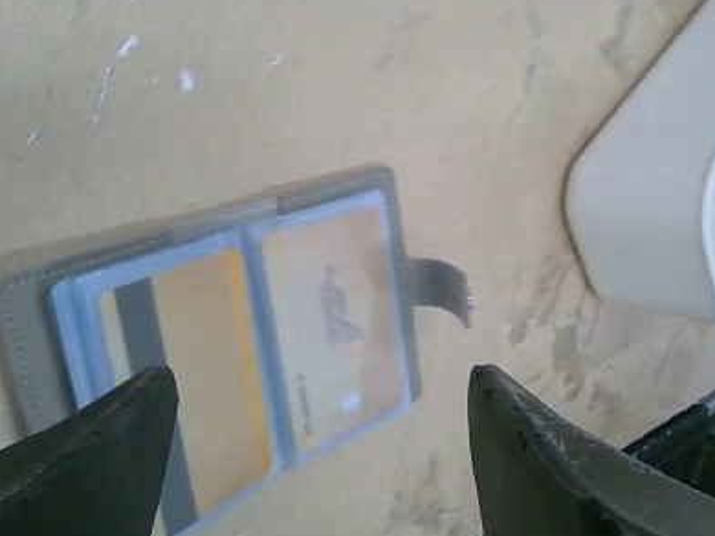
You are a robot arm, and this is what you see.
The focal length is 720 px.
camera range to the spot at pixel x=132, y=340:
21.2 centimeters
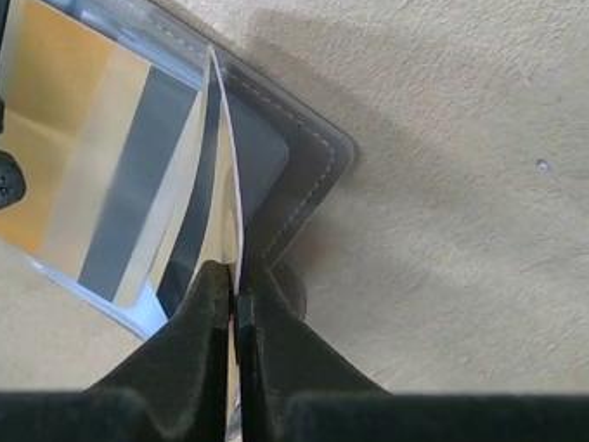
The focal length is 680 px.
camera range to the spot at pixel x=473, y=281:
16.8 centimeters
